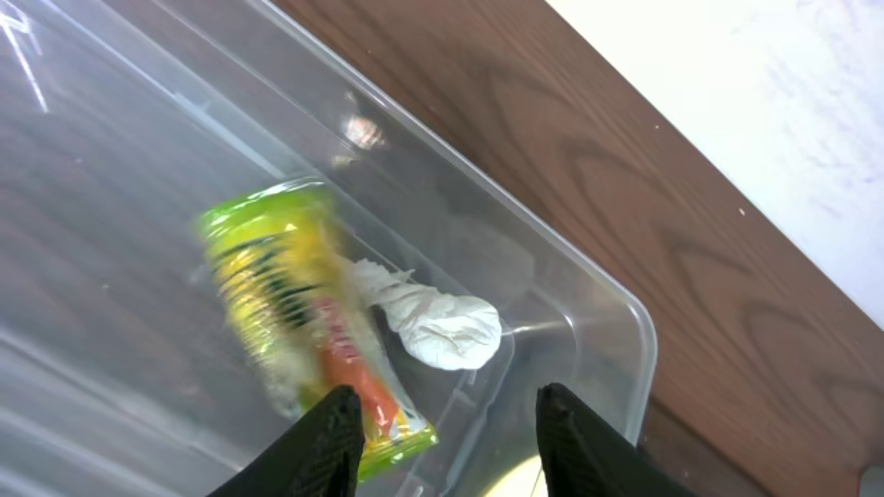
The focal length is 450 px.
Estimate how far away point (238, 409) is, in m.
0.192
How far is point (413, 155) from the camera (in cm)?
26.1
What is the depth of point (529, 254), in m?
0.280
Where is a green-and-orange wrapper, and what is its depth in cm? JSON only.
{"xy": [301, 323], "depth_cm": 18.9}
